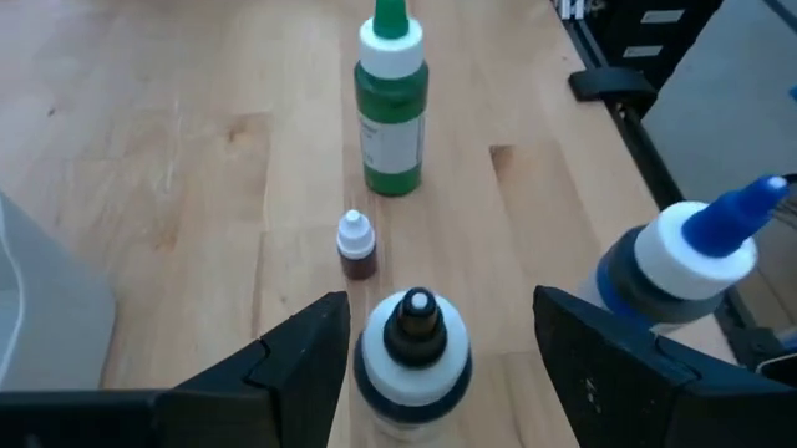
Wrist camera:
Work out where to send the fingers, relative to themselves, to reach the blue-tipped bottle at pixel [697, 254].
[A] 7.2 cm to the left, 1.1 cm up, 0.6 cm forward
[B] 7.2 cm to the right, 1.1 cm up, 0.6 cm forward
B

In the direction the gripper is pointing, how far off is the green bottle at pixel [392, 105]?
[A] 17.0 cm
[B] 4.8 cm
[C] 9.0 cm
C

How far ahead of your fingertips is the tiny bottle at pixel [358, 244], counting only the way the gripper faces?
[A] 13.7 cm
[B] 7.3 cm
B

Is the green bottle at pixel [392, 105] left or right of the gripper, and by how much?
1.4 cm to the left

